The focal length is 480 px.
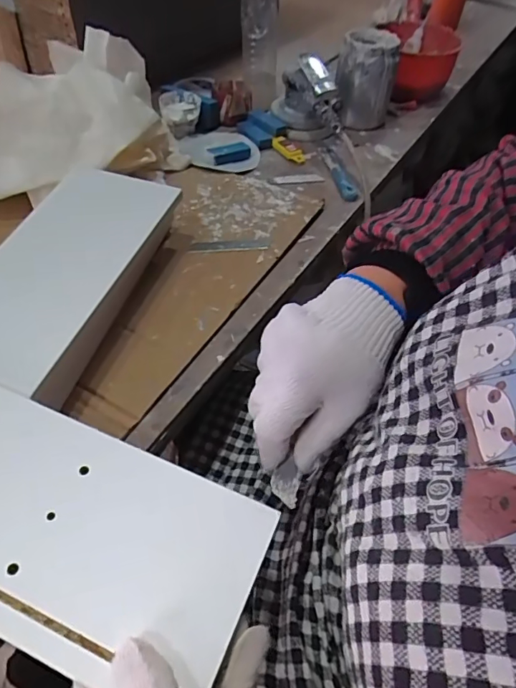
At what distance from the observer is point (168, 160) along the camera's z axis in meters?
0.68

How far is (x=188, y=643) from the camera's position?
24.8 cm

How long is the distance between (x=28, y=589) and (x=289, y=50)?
3.959ft

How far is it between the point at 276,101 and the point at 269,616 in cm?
75.3

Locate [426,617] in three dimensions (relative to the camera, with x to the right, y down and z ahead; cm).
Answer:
(6.3, 10.3, 18.0)

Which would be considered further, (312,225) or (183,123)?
(183,123)

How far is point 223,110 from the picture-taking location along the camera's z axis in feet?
2.47

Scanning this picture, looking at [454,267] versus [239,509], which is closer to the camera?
[239,509]

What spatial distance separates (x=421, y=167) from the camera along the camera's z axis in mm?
1830

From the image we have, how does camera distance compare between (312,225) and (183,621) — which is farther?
(312,225)

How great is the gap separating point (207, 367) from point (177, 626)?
24.3 centimetres

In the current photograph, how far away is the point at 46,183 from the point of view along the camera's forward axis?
56.7 cm

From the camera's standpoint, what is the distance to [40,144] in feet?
1.91

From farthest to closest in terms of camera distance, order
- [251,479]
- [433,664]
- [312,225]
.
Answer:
[312,225] → [251,479] → [433,664]

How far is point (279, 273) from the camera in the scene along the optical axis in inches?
21.75

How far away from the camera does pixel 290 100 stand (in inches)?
29.94

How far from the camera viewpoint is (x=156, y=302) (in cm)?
50.8

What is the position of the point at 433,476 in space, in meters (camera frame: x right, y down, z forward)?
(0.079, 0.060, 0.215)

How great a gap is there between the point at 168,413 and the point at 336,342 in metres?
0.18

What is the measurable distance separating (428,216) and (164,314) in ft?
0.90

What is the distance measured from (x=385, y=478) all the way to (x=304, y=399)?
0.08 metres

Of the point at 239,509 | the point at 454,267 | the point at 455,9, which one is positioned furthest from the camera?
the point at 455,9

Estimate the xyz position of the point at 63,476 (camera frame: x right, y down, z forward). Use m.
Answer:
(-0.122, 0.083, 0.299)
